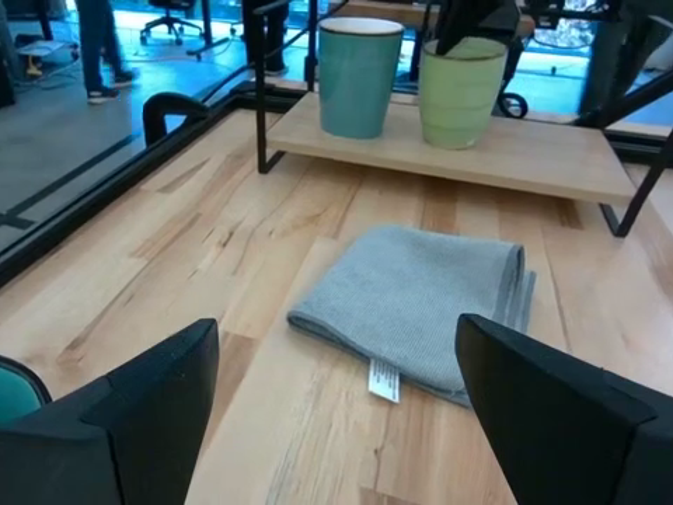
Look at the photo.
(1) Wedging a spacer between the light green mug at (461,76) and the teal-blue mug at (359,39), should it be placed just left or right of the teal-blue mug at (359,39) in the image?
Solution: right
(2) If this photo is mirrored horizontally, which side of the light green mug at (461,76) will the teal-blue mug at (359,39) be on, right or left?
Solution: right
